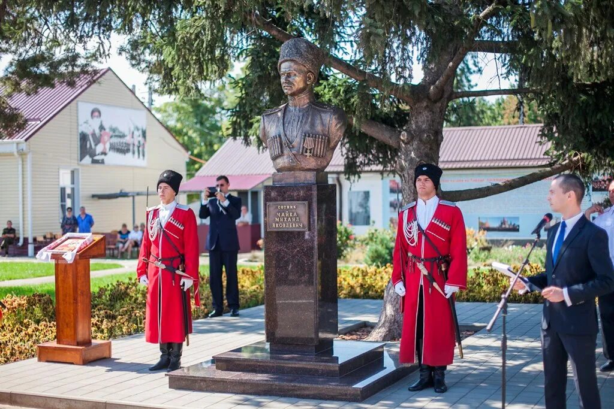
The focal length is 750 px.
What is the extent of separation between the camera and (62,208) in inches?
1156

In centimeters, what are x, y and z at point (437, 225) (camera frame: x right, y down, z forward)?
(123, 20, 702)

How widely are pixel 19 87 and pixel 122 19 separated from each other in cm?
248

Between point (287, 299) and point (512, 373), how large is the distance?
2.45 meters

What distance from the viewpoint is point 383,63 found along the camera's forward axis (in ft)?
27.9

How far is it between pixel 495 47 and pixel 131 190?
26185mm

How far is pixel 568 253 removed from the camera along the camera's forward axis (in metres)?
5.20

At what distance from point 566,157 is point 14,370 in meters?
7.17

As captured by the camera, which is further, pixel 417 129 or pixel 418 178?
pixel 417 129

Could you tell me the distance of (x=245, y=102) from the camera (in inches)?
415

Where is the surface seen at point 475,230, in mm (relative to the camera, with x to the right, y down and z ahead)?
(5307, 811, 23469)

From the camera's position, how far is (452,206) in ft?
23.1

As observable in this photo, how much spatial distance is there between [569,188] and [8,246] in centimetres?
2276

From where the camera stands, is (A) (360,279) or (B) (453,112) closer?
(B) (453,112)

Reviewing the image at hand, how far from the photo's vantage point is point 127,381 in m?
7.45

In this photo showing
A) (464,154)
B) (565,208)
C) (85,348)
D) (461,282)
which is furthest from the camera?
(464,154)

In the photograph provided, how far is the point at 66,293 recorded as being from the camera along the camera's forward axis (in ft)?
27.5

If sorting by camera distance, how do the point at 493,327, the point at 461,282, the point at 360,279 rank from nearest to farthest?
the point at 461,282 < the point at 493,327 < the point at 360,279

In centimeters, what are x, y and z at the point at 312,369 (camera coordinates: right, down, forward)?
(5, 154, 698)

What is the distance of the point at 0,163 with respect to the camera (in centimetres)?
2759

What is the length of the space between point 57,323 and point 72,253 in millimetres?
868

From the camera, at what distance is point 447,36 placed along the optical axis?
26.6 feet

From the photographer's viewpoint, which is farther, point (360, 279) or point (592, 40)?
point (360, 279)
